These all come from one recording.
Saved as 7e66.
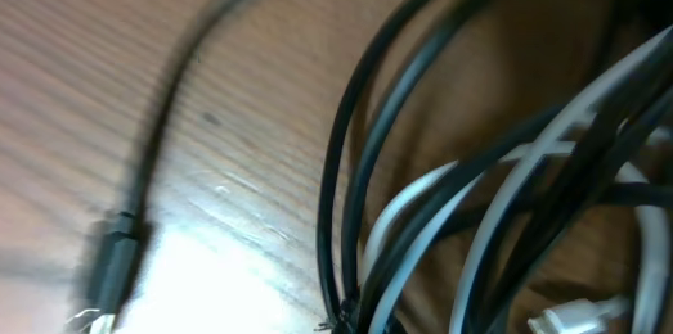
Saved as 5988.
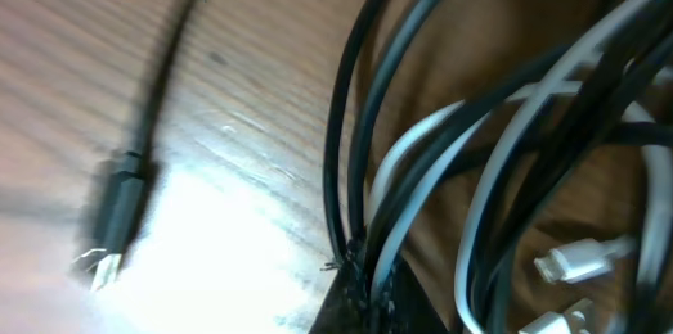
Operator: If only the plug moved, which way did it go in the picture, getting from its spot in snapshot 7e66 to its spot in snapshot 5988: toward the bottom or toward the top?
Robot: Toward the top.
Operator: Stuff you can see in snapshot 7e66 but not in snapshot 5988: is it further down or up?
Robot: Up.
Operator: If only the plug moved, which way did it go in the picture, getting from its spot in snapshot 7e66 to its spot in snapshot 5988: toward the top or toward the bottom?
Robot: Toward the top.
